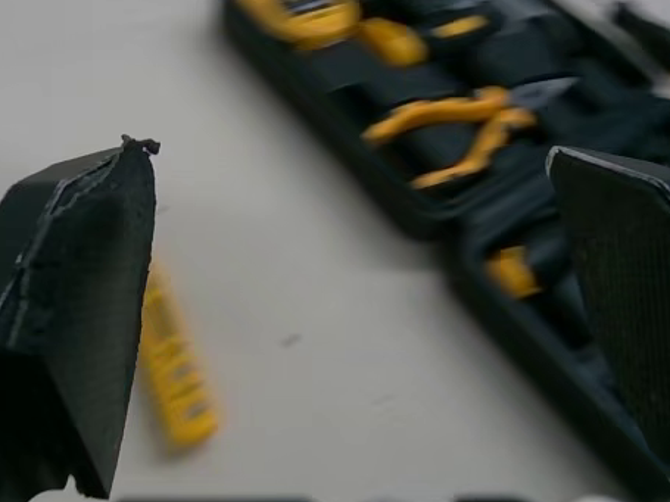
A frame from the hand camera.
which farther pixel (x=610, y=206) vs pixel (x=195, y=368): pixel (x=195, y=368)
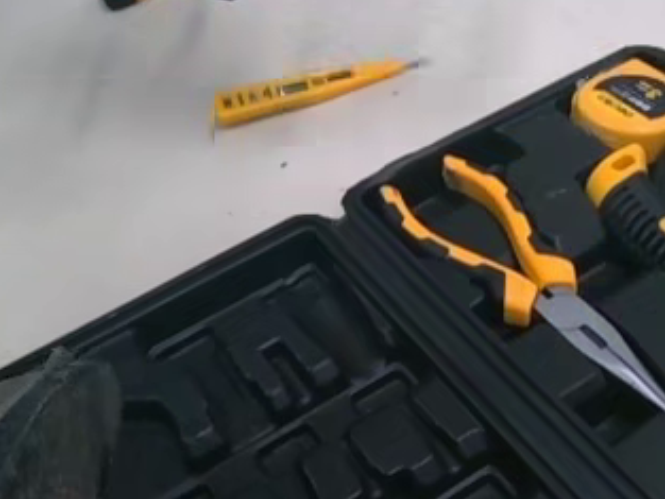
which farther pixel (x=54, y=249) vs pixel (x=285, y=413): pixel (x=54, y=249)
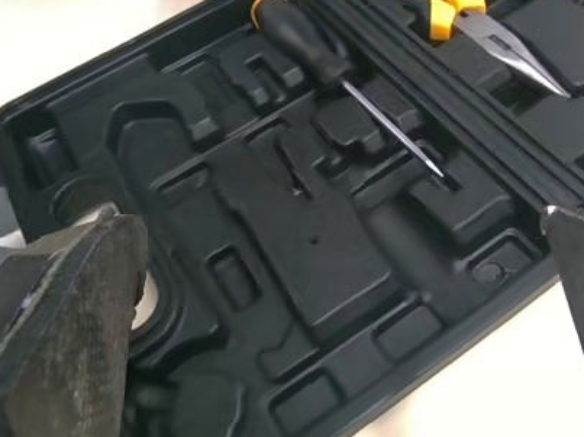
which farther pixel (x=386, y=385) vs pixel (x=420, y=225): pixel (x=420, y=225)
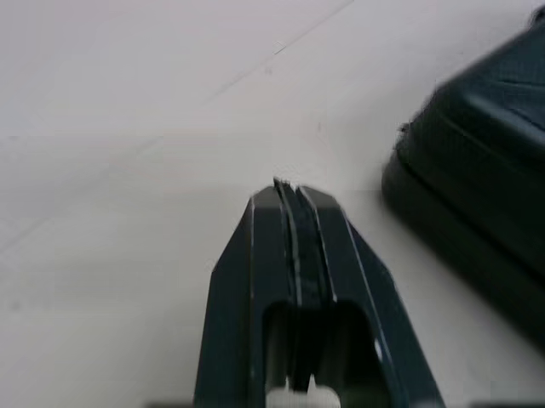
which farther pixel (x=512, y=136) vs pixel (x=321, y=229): pixel (x=512, y=136)
